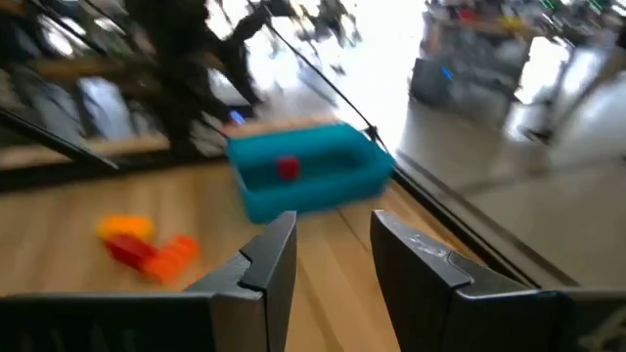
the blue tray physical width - 26.8 cm
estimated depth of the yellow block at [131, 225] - 44.4 cm
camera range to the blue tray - 48.0 cm
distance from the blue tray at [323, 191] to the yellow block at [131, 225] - 27.6 cm
